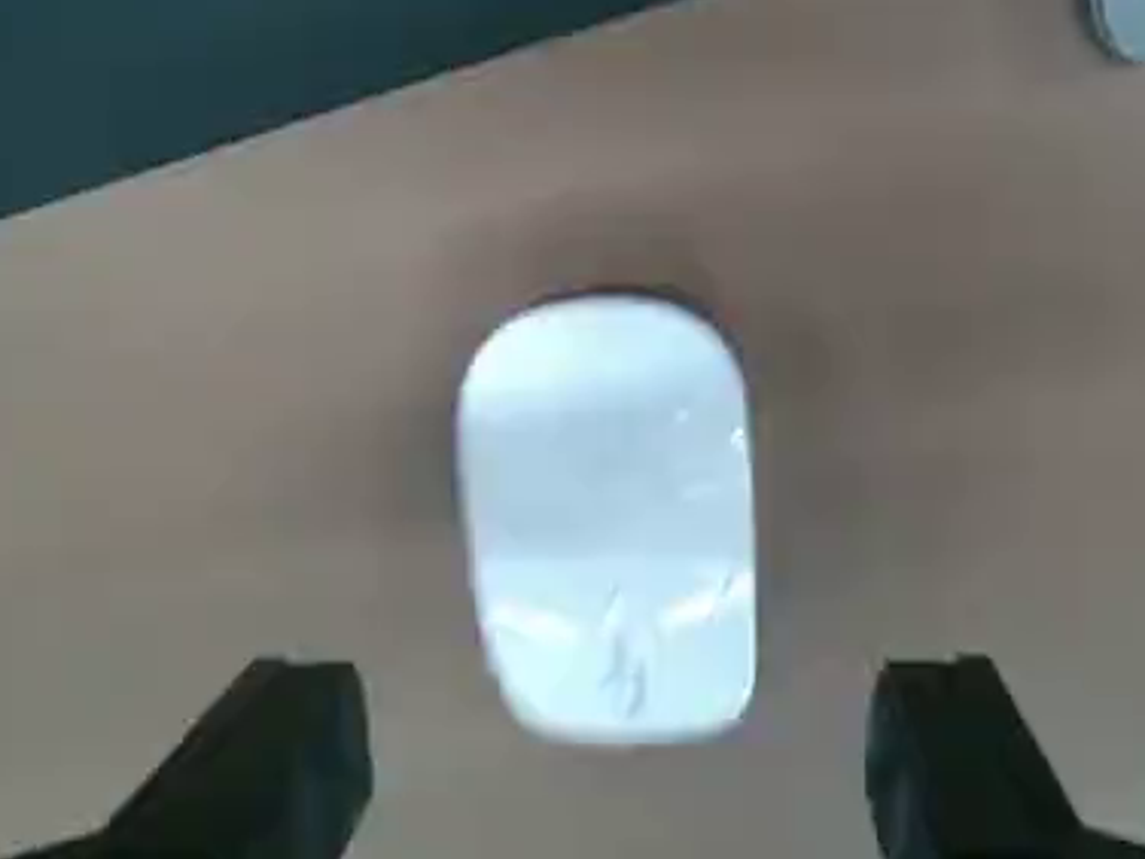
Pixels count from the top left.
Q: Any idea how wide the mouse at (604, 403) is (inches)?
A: approx. 2.3 in
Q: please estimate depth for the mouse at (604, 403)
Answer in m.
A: approx. 0.229 m
